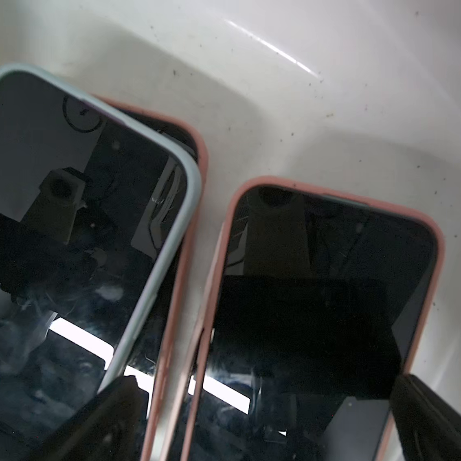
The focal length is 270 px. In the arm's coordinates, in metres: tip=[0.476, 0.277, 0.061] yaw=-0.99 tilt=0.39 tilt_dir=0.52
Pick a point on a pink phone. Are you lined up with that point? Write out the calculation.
Pink phone: at (301, 424)
Where the gripper would land: (259, 388)
Gap right in the picture: about 0.015 m
Gap up in the picture: about -0.013 m
Picture right, in the arm's axes = (cos(yaw), sin(yaw)) = (cos(-0.99), sin(-0.99)) = (0.549, -0.836)
Picture up, in the arm's axes = (-sin(yaw), cos(yaw)) = (0.836, 0.549)
Move = gap right * picture right + gap up * picture up = 0.015 * (0.549, -0.836) + (-0.013) * (0.836, 0.549) = (-0.003, -0.020) m
Goal = tip + move = (0.476, 0.277) + (-0.003, -0.020) = (0.473, 0.257) m
Distance to move = sqrt((-0.003)^2 + (-0.020)^2) = 0.02022 m
Lined up (within 0.02 m)? 0.02022 >= 0.02, so no
